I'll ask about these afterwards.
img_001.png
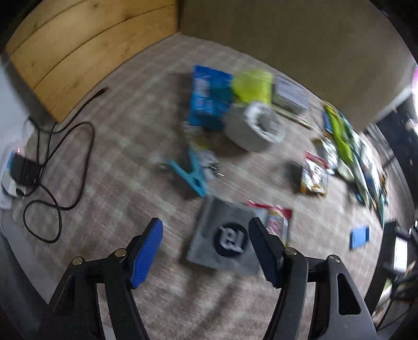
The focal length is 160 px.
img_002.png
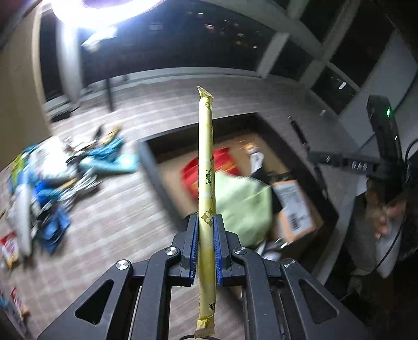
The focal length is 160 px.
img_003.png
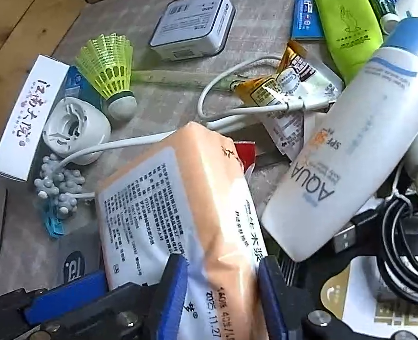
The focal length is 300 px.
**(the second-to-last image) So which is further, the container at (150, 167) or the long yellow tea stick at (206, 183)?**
the container

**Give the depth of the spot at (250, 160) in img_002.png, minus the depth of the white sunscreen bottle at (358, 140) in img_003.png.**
0.23 m

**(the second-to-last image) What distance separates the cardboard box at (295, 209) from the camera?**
0.25 m

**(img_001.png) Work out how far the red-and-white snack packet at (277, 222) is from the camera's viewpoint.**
0.17 m

